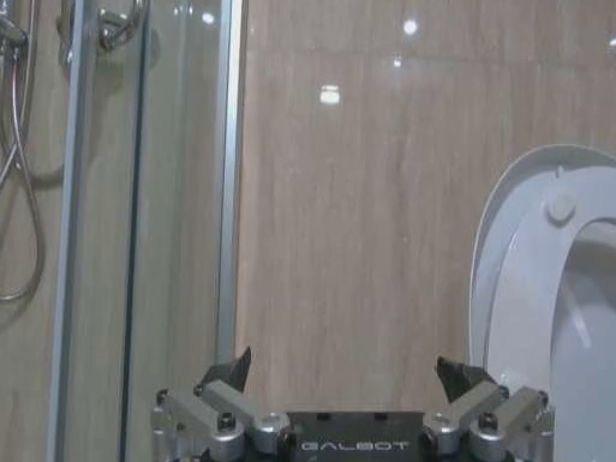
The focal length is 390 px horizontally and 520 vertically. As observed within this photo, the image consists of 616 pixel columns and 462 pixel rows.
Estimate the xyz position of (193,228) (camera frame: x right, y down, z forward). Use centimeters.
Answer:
(-21.3, -0.3, 74.5)

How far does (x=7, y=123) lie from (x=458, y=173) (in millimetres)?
994

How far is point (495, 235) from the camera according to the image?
0.545 m

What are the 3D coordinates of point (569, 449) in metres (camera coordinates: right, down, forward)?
(0.364, 0.228, 0.515)

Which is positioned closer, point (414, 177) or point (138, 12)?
point (138, 12)

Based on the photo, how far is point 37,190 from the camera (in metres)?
0.908

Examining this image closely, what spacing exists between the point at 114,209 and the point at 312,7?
0.642m

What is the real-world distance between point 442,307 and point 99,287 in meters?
0.648

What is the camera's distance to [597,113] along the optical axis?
33.30 inches

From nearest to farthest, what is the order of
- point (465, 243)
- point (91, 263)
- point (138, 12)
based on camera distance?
point (91, 263) < point (138, 12) < point (465, 243)

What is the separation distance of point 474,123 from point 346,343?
46.8 centimetres

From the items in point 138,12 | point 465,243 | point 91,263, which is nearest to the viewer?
point 91,263

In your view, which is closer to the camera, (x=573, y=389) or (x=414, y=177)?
(x=573, y=389)

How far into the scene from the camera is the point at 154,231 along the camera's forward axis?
1.727 ft

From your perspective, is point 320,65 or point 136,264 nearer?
point 136,264

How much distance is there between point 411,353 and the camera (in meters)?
0.810

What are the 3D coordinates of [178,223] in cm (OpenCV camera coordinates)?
(-21.1, -0.8, 64.9)

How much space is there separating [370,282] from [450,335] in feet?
0.623

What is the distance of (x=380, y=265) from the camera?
2.747ft

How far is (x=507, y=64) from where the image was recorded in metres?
0.875

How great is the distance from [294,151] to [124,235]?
48.2 cm

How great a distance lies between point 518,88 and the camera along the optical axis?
86.6 centimetres

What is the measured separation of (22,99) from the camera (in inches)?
35.39
